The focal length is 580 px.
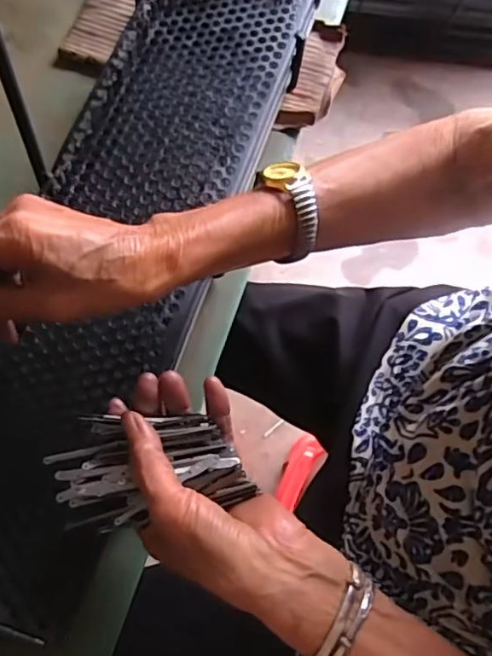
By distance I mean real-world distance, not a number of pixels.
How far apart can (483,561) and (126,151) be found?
0.391 m

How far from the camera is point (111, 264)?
1.047ft

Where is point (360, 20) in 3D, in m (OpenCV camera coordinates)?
(0.245, -0.683, 1.425)

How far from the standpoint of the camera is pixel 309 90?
0.605 meters

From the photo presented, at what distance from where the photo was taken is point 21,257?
301 mm

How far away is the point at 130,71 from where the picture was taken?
0.503 metres

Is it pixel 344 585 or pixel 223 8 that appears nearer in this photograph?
pixel 344 585

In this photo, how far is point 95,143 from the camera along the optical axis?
470 mm

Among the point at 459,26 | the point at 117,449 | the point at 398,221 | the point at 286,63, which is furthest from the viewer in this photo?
the point at 459,26

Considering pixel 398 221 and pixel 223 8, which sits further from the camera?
pixel 223 8

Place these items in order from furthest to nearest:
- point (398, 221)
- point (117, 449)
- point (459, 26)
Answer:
point (459, 26) → point (398, 221) → point (117, 449)

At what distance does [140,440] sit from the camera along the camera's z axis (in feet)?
1.019

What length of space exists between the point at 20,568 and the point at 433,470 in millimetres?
277

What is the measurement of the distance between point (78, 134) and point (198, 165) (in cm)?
9.9

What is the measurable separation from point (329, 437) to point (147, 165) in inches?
11.71

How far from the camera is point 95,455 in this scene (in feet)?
1.075

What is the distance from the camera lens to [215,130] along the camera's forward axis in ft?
1.615

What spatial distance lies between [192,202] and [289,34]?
0.649ft

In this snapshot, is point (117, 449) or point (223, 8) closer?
point (117, 449)

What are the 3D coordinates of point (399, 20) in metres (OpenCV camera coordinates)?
(0.334, -0.684, 1.435)

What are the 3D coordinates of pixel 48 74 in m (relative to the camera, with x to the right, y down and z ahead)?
(-0.203, -0.250, 0.596)

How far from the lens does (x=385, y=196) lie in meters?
0.395

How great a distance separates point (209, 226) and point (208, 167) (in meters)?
0.143
